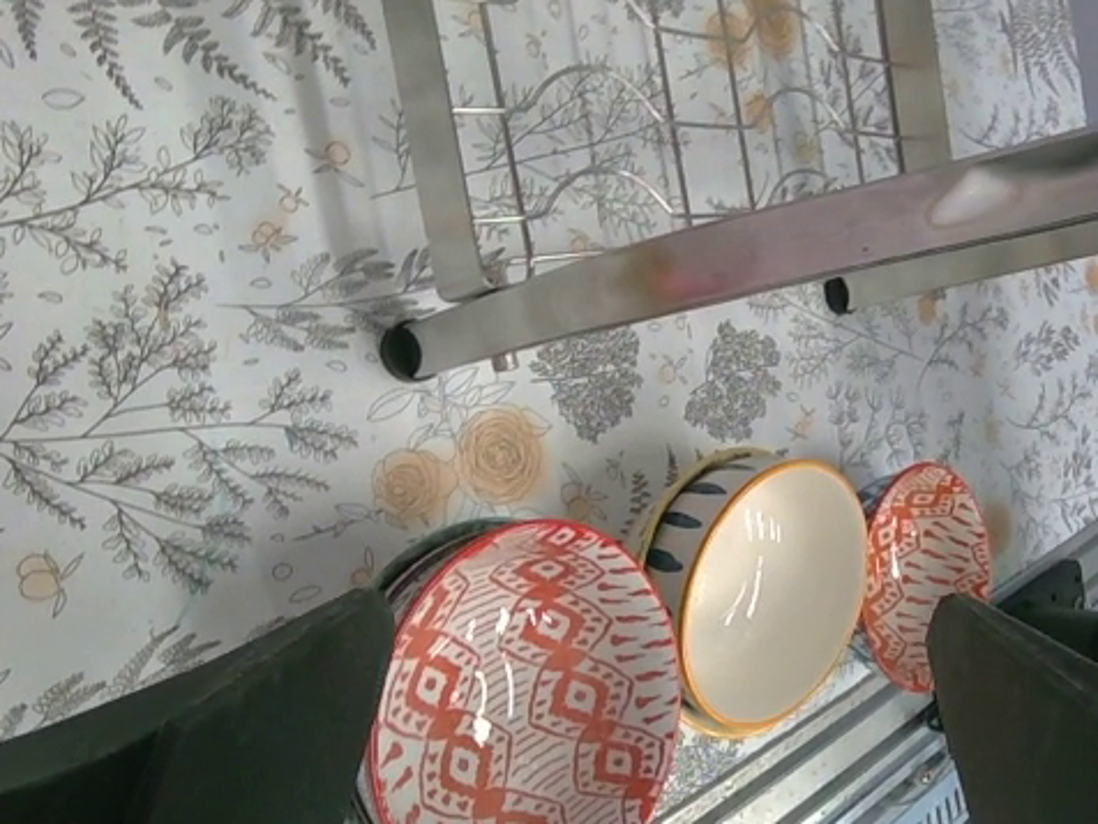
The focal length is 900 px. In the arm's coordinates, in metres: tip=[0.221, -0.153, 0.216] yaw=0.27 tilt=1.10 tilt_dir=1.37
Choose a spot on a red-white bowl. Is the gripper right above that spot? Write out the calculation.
Red-white bowl: at (529, 709)
Spot straight below the gripper: (256, 555)
Gap right in the image ≈ 0.081 m
Gap up in the image ≈ -0.056 m
Image right, in the arm's axes = (cos(yaw), sin(yaw)) = (cos(0.27), sin(0.27)) = (0.964, 0.267)
Image up, in the arm's axes = (-sin(yaw), cos(yaw)) = (-0.267, 0.964)
Move = gap right × image right + gap up × image up = 0.081 × (0.964, 0.267) + (-0.056) × (-0.267, 0.964) = (0.093, -0.032) m
Target = tip + move = (0.221, -0.153) + (0.093, -0.032) = (0.314, -0.185) m
Length of the move = √(0.093² + (-0.032)²) = 0.098 m
Lined up (within 0.02 m)? 0.098 ≥ 0.02, so no
